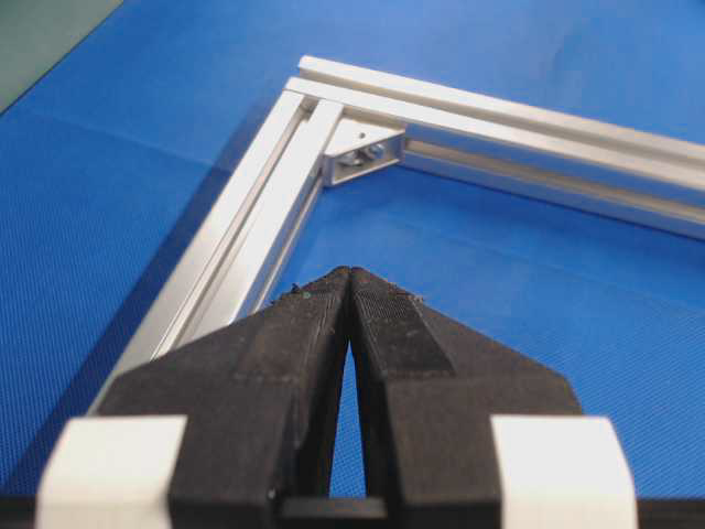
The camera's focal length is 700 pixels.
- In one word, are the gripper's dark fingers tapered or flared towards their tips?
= Tapered
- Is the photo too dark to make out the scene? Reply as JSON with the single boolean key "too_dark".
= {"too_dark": false}
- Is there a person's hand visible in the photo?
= No, there is no hand in view.
- What is the distance between the camera and the spot at x=25, y=239, in centimetres? Leave out the unit.
= 29.2
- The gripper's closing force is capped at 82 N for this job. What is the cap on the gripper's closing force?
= 82 N
- What's the range from the camera to the corner bracket at x=359, y=150, in centimetres? Leave out the unit.
= 31.4
